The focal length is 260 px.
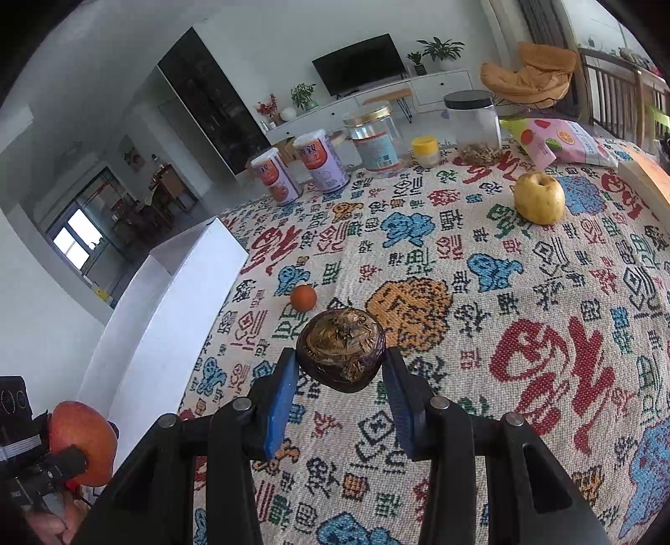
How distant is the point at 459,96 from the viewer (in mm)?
293

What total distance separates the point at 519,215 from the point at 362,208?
0.235m

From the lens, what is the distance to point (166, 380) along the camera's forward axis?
28.9 centimetres

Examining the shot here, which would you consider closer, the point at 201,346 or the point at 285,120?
the point at 201,346

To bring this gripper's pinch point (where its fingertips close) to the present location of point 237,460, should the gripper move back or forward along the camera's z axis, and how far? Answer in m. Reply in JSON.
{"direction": "back", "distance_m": 0.077}

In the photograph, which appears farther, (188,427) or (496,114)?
(496,114)

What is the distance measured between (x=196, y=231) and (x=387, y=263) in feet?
1.107

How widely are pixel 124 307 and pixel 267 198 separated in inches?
17.79

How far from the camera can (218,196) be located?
10.367ft

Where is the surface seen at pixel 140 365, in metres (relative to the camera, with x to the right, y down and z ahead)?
(-0.261, 0.100, 0.257)

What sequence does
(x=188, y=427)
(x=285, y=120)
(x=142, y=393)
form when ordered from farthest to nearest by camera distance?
(x=285, y=120)
(x=142, y=393)
(x=188, y=427)

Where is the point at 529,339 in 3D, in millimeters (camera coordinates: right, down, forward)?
(161, 42, 172)

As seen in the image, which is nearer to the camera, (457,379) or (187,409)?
(457,379)

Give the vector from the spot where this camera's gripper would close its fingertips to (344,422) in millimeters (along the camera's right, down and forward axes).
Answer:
(4, 71, 61)

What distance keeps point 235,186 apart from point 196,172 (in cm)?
140.4

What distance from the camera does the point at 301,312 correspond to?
306mm

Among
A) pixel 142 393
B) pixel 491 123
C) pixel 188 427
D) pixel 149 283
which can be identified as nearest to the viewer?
pixel 188 427

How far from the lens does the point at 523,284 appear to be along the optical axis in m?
0.203

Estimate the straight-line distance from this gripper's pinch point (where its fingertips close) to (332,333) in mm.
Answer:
27

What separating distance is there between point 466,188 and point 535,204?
12.6 centimetres

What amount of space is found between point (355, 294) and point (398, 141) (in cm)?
29.0

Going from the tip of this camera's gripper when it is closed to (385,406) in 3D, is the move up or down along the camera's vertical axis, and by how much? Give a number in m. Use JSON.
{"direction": "down", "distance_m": 0.055}

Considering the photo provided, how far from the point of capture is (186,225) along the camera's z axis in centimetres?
311.2

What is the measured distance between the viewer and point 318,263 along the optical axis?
13.79 inches

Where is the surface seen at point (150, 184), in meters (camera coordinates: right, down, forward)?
(-3.419, -1.909, 3.483)

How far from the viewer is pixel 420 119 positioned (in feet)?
6.429

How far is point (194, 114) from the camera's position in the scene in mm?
2449
